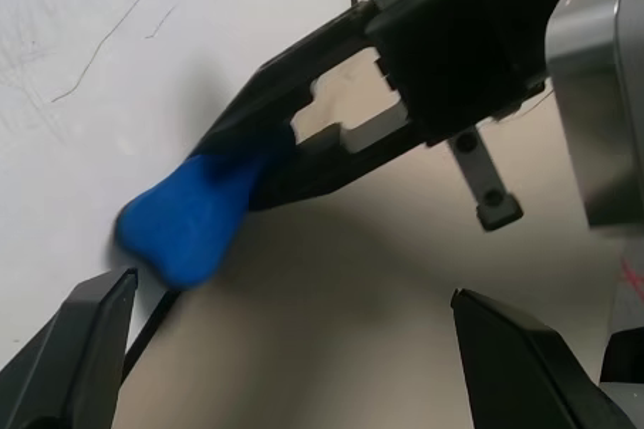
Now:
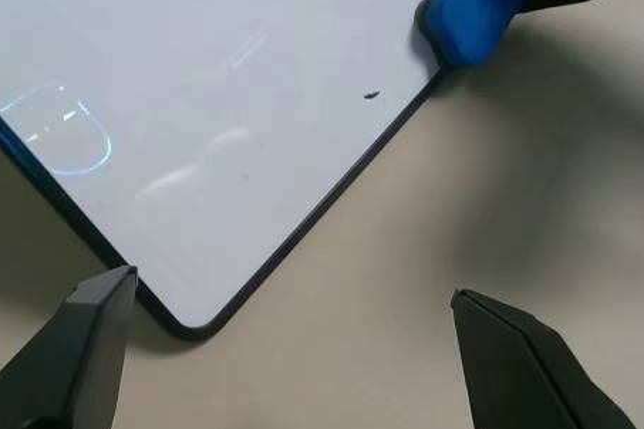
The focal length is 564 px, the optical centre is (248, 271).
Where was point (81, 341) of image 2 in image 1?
on the gripper
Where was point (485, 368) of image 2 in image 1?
on the gripper
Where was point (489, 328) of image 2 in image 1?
on the gripper
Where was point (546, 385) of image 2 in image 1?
on the gripper
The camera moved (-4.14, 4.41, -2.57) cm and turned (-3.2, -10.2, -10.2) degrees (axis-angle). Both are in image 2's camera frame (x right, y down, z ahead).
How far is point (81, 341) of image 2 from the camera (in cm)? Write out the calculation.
Same point in image 1: it moves with the camera, so can't triangulate
Depth ≈ 9.2 cm
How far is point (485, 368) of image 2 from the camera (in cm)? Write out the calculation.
Same point in image 1: it moves with the camera, so can't triangulate
Depth ≈ 11.0 cm
